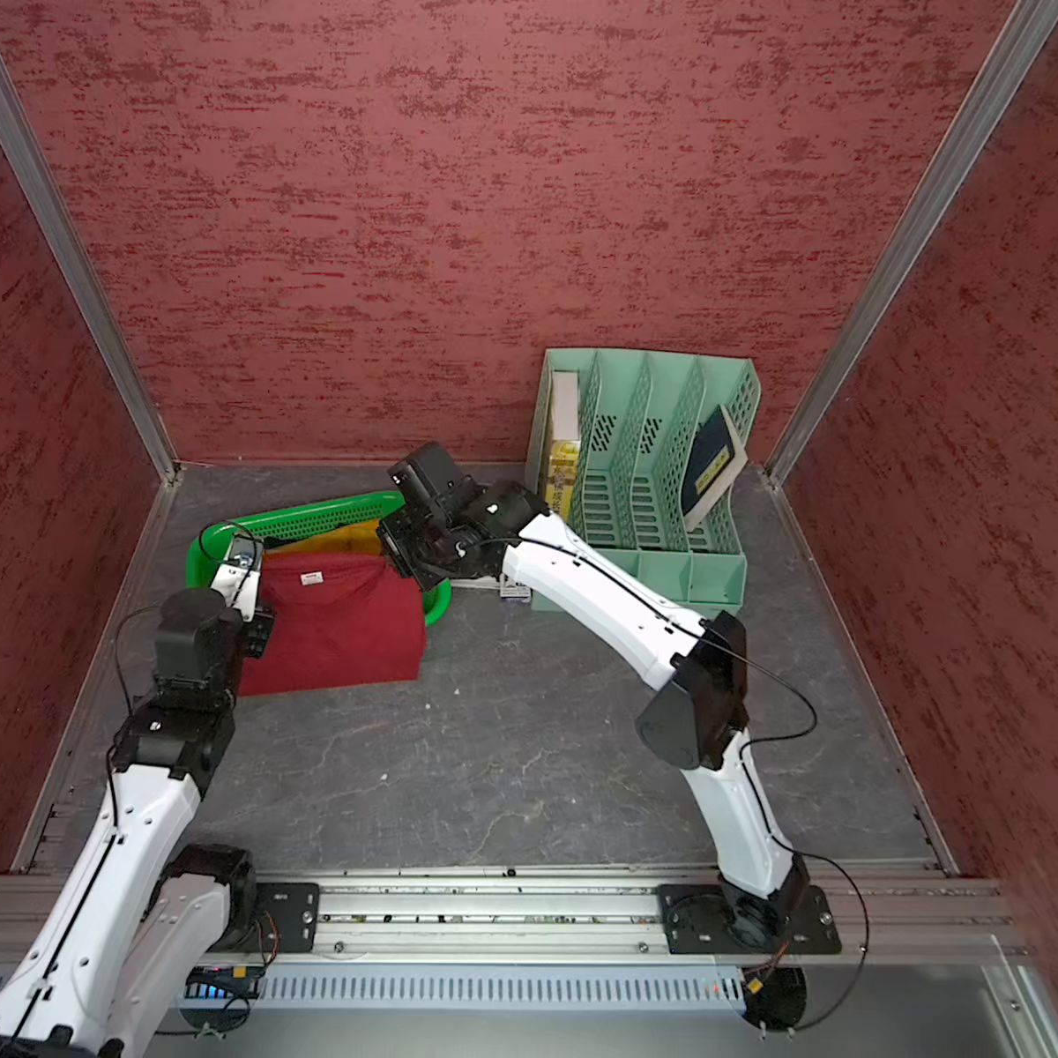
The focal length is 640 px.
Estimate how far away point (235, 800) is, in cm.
84.4
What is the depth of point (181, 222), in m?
0.906
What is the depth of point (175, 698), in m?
0.587
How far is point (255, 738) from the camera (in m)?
0.895
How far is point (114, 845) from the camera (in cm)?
47.5
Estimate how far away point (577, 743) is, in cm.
89.3
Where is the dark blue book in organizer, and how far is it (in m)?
(718, 455), 1.040 m
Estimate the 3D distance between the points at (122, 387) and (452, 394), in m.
0.569
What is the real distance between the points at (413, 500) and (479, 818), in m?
0.447
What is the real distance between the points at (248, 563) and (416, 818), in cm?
42.7
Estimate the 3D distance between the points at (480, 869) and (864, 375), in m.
0.951
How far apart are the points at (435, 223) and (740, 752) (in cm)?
76.3
